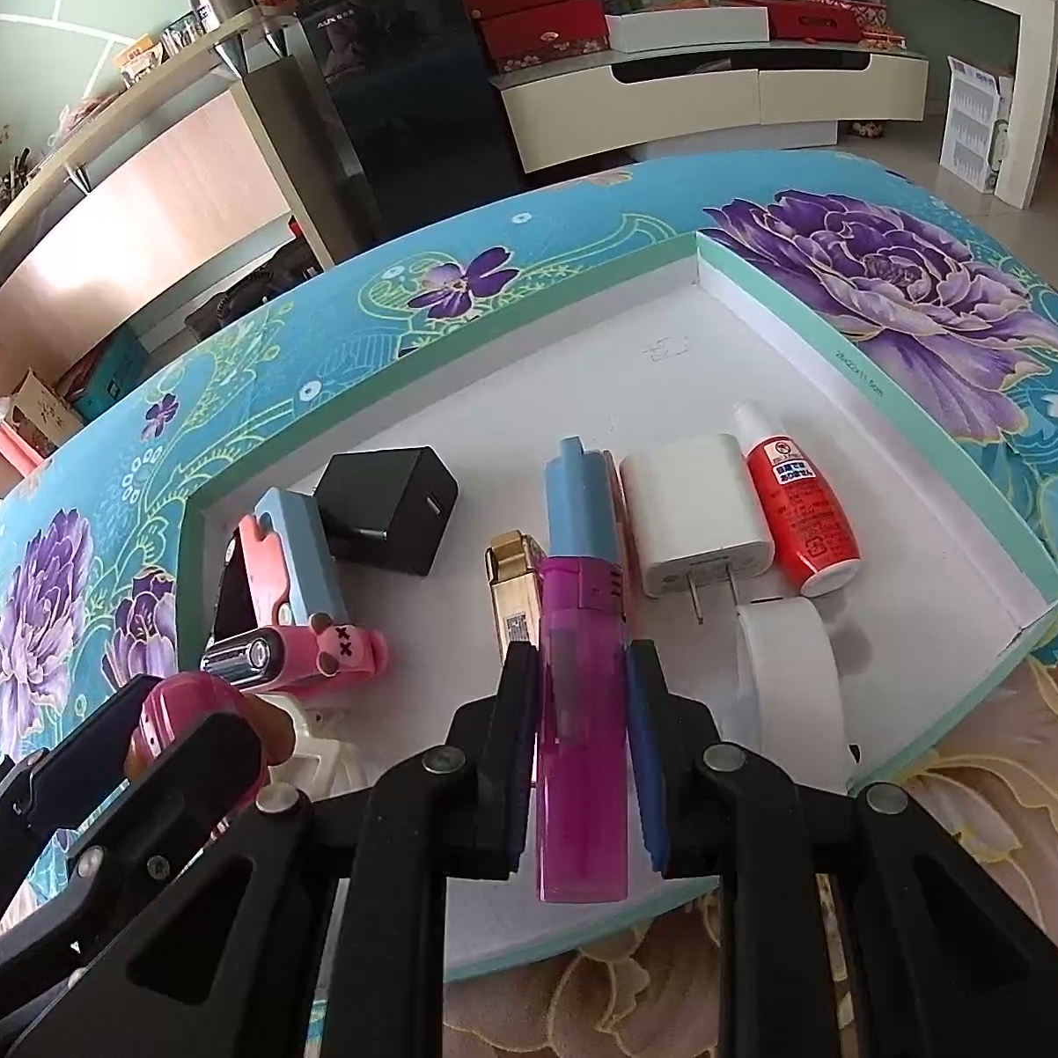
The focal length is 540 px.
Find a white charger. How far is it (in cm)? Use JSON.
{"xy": [691, 499], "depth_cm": 16.2}
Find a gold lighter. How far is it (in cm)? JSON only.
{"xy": [510, 554], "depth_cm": 17.5}
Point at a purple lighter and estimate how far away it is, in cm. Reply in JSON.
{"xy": [584, 857], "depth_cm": 9.8}
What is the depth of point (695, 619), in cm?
16.9
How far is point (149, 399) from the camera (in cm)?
32.6
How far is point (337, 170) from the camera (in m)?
1.075
